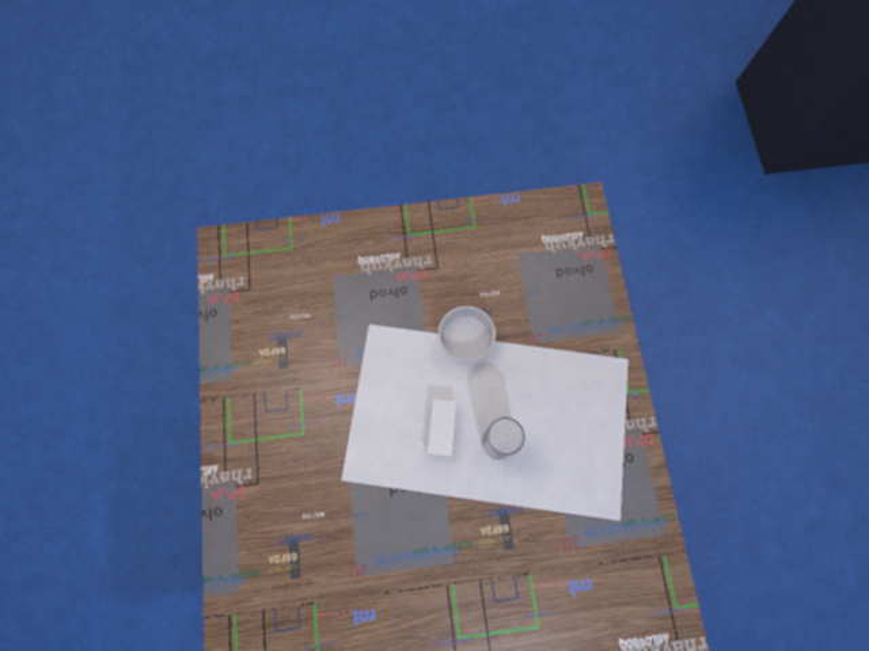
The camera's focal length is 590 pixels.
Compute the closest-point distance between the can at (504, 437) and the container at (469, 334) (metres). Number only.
0.124

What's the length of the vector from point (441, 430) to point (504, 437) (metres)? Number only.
0.139

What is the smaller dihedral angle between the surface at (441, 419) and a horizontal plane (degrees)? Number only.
0

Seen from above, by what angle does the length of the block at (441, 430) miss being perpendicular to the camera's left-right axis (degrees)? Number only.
5

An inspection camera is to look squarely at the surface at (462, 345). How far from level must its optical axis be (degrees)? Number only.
90

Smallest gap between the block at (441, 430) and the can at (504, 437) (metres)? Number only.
0.055

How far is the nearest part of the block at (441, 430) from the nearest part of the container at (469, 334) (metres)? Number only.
0.075

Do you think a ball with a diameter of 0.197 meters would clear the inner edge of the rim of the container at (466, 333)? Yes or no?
no

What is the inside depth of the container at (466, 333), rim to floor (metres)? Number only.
0.041

